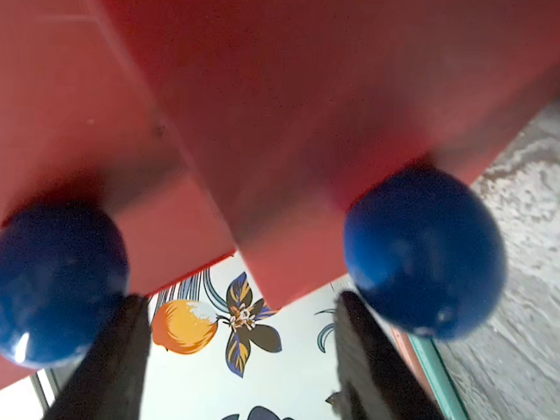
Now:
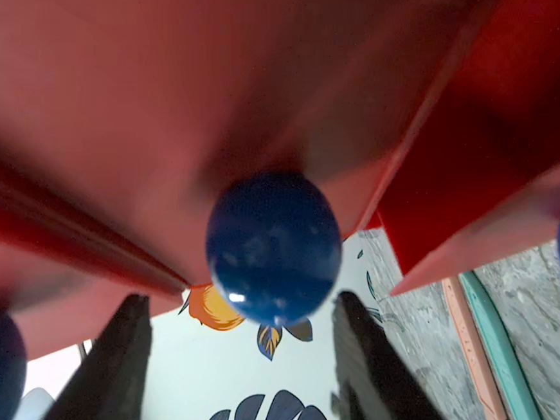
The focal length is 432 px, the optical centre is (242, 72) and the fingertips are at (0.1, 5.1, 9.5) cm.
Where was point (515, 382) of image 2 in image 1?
[431, 363]
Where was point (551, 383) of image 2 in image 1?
[454, 355]
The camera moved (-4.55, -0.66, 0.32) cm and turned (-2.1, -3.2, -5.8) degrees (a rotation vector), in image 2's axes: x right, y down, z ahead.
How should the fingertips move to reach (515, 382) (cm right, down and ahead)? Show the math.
Match in image 1: (431, 363)
Lens distortion: small
Without the rotation = (431, 363) rotated by (2.1, 3.2, 5.8) degrees = (425, 366)
Shift in x = 425 - 515 = -90 px
Pixels from centre = 425 - 242 = 183 px
Depth = (focal length · move right - pixels from centre · move ahead) / shift = (432 · (-4.55) - 183 · 0.32) / (-90) = (-1965.6 - 58.56) / (-90) = -2024.16 / (-90) = 22.5 cm
Right of the camera ≈ 14.3 cm
Down from the camera ≈ 15.0 cm
From the fingertips = (right, down, depth) - fingertips = (14.3, 15.0, 22.5) - (0.1, 5.1, 9.5) = (14.2, 9.9, 13.0) cm
Would closing now pinch that exact spot? no
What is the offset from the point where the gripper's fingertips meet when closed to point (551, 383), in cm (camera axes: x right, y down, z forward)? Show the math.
Match in image 1: (454, 355)
Lens distortion: small
Without the rotation = (454, 355) rotated by (2.1, 3.2, 5.8) degrees = (450, 361)
Shift in x = 450 - 551 = -101 px
Pixels from centre = 450 - 242 = 208 px
Depth = (focal length · move right - pixels from centre · move ahead) / shift = (432 · (-4.55) - 208 · 0.32) / (-101) = (-1965.6 - 66.56) / (-101) = -2032.16 / (-101) = 20.1 cm
Right of the camera ≈ 14.4 cm
Down from the camera ≈ 13.5 cm
From the fingertips = (right, down, depth) - fingertips = (14.4, 13.5, 20.1) - (0.1, 5.1, 9.5) = (14.3, 8.4, 10.6) cm
Would closing now pinch that exact spot? no
